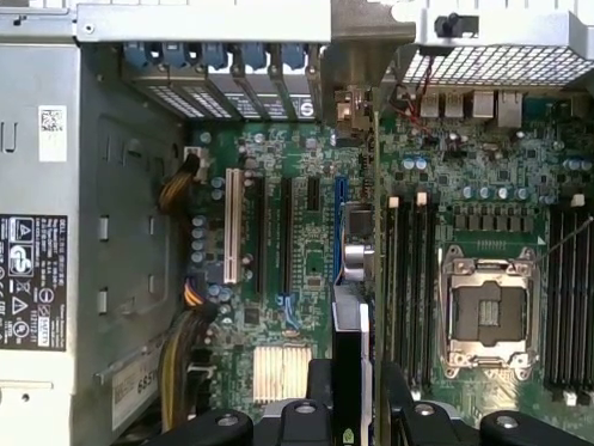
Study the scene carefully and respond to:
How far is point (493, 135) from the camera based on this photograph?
0.351 meters

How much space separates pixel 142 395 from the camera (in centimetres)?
31.2

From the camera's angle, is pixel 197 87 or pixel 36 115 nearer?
pixel 36 115

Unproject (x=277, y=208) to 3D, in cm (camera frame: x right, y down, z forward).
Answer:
(-1.4, -1.1, 36.3)

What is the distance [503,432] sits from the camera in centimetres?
10.0

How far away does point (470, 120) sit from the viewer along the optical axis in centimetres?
33.7

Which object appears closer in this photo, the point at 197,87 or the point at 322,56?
the point at 322,56

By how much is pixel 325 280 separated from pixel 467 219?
0.385ft

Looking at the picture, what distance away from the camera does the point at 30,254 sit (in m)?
0.228

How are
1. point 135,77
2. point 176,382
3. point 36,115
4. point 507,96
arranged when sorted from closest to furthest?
point 36,115 < point 135,77 < point 176,382 < point 507,96

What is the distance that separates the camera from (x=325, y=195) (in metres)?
0.361

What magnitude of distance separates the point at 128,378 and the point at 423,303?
212 mm

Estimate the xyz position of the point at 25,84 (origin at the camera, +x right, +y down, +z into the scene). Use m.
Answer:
(-0.127, -0.065, 0.226)

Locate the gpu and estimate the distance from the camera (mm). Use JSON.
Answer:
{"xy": [350, 331], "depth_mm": 134}

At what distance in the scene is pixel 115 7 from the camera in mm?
218

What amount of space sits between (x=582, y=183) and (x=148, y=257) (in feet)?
1.048

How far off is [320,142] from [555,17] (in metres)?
0.187

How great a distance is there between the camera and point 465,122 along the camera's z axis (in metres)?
0.347
